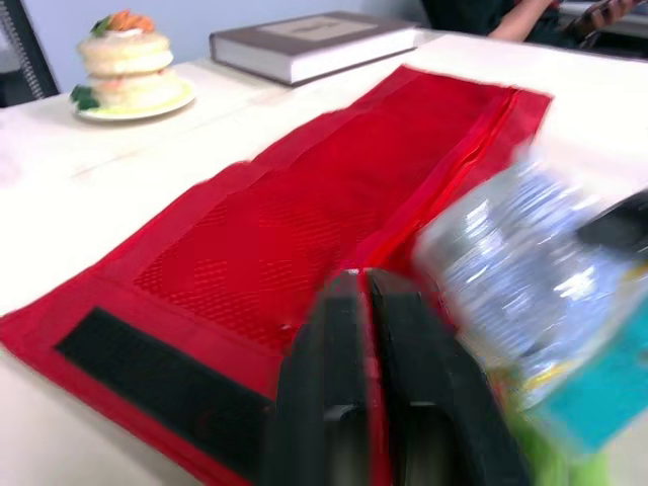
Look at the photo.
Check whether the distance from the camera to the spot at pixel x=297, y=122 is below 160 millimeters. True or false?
False
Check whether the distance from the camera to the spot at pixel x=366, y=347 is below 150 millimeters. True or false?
True
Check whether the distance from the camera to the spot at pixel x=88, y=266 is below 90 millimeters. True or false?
False
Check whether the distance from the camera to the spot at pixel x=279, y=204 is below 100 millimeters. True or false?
False
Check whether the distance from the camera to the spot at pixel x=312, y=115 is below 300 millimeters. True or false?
False
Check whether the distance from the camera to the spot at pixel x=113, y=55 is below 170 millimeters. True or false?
False
